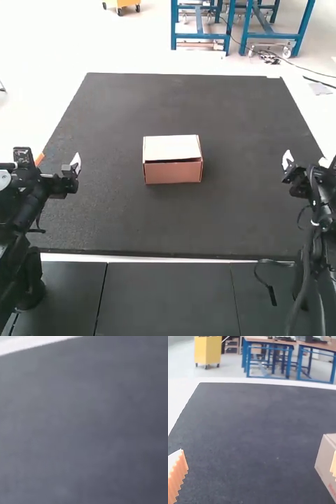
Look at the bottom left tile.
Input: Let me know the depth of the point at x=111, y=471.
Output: About 46.5 centimetres.
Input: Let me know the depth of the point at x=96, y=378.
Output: About 71.1 centimetres.
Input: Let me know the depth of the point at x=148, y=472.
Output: About 44.6 centimetres.
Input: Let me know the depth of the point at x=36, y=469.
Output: About 50.6 centimetres.
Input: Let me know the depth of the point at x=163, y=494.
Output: About 40.7 centimetres.
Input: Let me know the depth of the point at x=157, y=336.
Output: About 83.3 centimetres.
